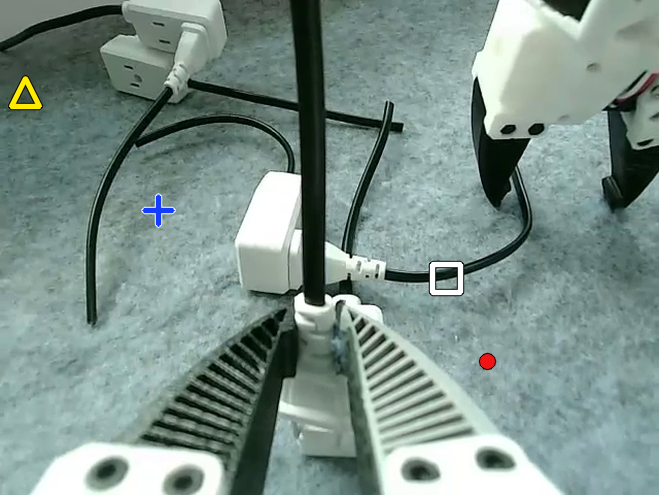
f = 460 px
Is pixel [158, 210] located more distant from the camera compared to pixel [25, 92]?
No.
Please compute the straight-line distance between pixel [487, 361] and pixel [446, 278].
3.5 cm.
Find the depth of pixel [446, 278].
18.9 cm.
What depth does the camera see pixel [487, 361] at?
17.5 cm.
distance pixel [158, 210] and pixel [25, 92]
15.8 cm.
